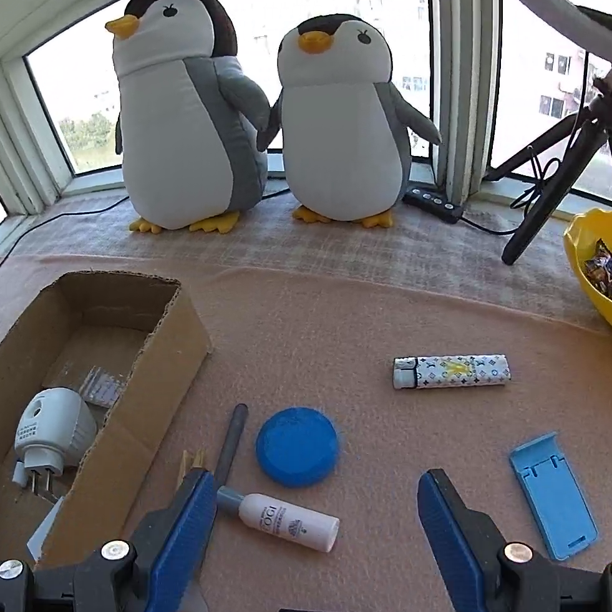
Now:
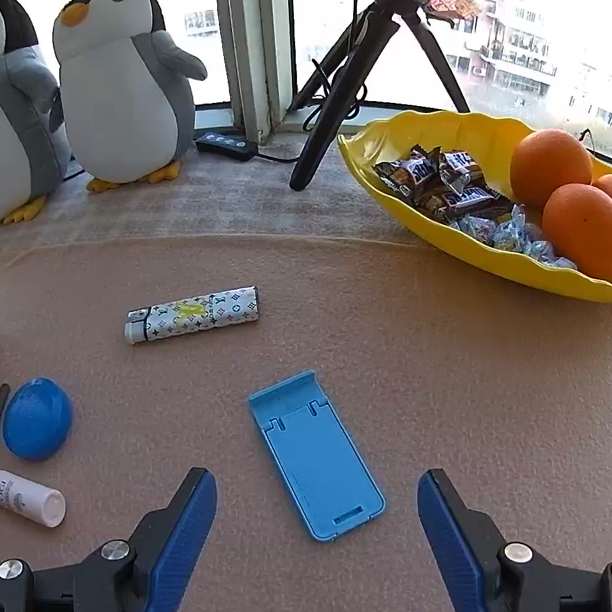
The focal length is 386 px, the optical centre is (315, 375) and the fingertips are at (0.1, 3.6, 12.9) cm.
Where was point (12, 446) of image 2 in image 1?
[272, 471]
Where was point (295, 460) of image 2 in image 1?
[543, 500]
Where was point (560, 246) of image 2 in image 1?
out of view
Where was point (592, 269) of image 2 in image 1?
out of view
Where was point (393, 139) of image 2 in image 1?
[588, 233]
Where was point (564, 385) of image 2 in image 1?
out of view
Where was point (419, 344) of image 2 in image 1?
out of view
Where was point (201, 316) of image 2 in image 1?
[466, 375]
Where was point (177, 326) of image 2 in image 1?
[445, 380]
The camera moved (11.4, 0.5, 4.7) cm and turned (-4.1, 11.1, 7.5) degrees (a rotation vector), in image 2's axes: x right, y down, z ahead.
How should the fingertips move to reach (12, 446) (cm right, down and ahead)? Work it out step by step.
In image 1: (272, 471)
Lens distortion: too large to triangulate
Estimated depth ≈ 16.7 cm
Right of the camera ≈ -17.3 cm
Down from the camera ≈ 4.1 cm
Offset = (right, down, depth) - fingertips = (-17.3, 4.1, 16.7) - (0.1, 3.6, 12.9) = (-17.4, 0.5, 3.8) cm
Would the fingertips close on that exact spot? no
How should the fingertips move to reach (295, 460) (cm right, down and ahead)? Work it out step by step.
In image 1: (543, 500)
Lens distortion: too large to triangulate
Estimated depth ≈ 17.4 cm
Right of the camera = (x - centre x) × depth / focal length = (295 - 315) × 17.4 / 386 = -0.9 cm
Down from the camera = (y - centre y) × depth / focal length = (460 - 375) × 17.4 / 386 = 3.8 cm
Offset = (right, down, depth) - fingertips = (-0.9, 3.8, 17.4) - (0.1, 3.6, 12.9) = (-1.0, 0.2, 4.5) cm
Would the fingertips close on that exact spot? no
